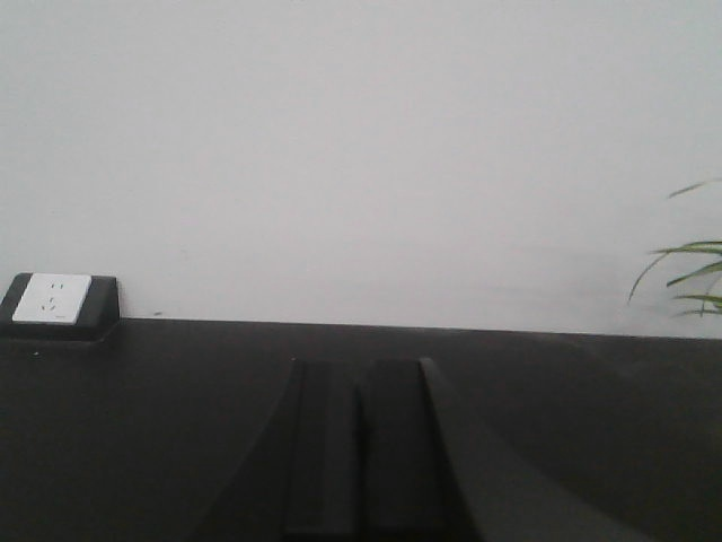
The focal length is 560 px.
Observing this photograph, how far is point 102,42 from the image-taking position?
30.52 inches

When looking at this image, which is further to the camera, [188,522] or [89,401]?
[89,401]

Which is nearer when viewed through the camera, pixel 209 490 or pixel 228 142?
pixel 209 490

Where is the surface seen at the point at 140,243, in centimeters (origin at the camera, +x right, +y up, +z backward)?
(-33.8, 1.4, -85.8)

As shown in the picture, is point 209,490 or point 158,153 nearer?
point 209,490

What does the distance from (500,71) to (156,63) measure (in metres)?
0.494

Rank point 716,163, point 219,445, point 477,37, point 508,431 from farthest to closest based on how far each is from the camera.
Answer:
point 716,163, point 477,37, point 508,431, point 219,445

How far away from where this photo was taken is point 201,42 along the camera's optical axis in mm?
786

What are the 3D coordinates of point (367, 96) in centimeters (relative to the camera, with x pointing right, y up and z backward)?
(0.9, 22.9, -82.1)

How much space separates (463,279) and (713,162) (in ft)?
1.428

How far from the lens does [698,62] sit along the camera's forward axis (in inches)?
33.21

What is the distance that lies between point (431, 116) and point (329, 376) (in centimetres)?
76.8

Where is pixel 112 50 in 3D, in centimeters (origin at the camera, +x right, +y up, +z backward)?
(-34.5, 28.1, -77.9)

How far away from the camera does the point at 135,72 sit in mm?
789

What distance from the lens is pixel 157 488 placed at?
525mm

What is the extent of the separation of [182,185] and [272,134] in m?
0.156

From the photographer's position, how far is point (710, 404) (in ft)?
2.485

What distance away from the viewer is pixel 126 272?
871 mm

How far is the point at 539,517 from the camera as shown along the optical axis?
67 millimetres

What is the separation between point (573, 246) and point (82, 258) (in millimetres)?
777

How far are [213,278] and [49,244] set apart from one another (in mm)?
245

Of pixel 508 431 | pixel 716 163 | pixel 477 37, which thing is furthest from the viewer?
pixel 716 163

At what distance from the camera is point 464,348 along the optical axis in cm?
86.5
